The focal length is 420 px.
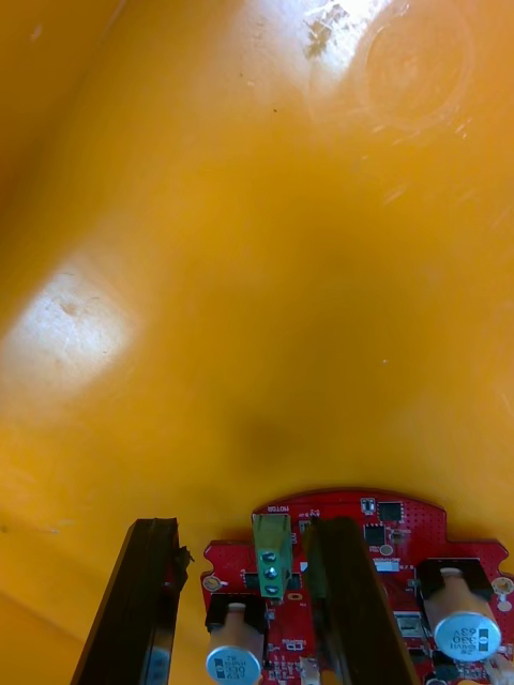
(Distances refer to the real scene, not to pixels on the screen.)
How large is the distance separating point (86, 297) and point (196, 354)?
3.0 centimetres

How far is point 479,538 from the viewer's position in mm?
118

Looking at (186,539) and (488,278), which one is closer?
(488,278)

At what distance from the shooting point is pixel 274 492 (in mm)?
120

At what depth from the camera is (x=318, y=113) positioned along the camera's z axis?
0.080 metres

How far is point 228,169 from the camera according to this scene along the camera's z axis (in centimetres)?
8.6

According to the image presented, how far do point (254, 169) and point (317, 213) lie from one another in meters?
0.016

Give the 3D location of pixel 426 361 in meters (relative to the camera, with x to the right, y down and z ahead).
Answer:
(0.042, 0.007, 0.098)

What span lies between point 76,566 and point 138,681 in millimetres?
95

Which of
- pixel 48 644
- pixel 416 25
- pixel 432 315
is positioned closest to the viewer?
pixel 416 25

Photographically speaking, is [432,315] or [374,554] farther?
[374,554]

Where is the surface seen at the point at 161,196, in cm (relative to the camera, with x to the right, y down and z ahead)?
(-1.8, -2.9, 9.0)

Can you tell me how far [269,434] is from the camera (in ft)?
0.368

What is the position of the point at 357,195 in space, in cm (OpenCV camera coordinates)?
(2.2, -2.8, 8.6)

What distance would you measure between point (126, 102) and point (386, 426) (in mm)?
95

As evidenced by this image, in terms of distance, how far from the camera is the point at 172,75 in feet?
0.264

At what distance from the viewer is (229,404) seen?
110mm

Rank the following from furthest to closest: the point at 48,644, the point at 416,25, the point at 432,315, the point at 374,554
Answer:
the point at 48,644 → the point at 374,554 → the point at 432,315 → the point at 416,25

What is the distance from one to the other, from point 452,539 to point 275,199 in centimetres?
10.5

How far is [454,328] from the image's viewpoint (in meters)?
0.094

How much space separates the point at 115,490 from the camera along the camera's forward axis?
127mm

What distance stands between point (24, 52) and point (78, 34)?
11 mm

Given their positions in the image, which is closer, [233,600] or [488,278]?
[488,278]
